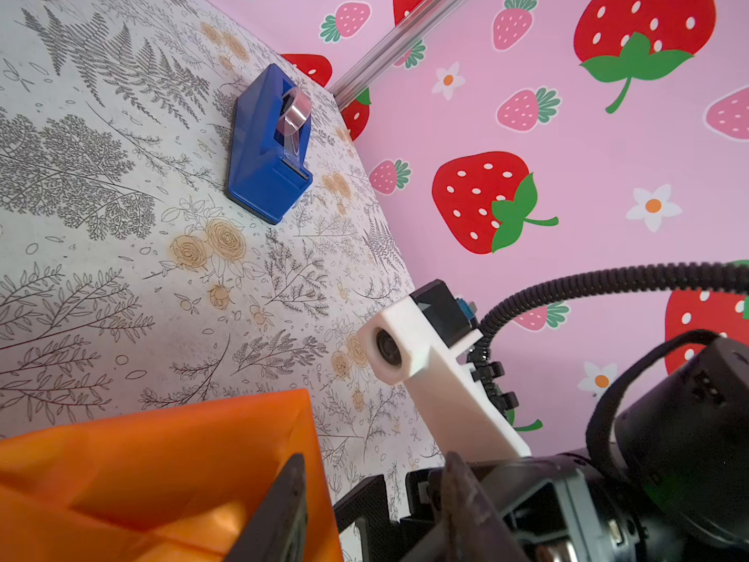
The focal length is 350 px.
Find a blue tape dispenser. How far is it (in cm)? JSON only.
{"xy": [269, 181], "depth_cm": 32.2}
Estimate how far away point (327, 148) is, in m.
0.56
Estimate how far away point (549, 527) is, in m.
0.10
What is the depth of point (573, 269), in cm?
54.7
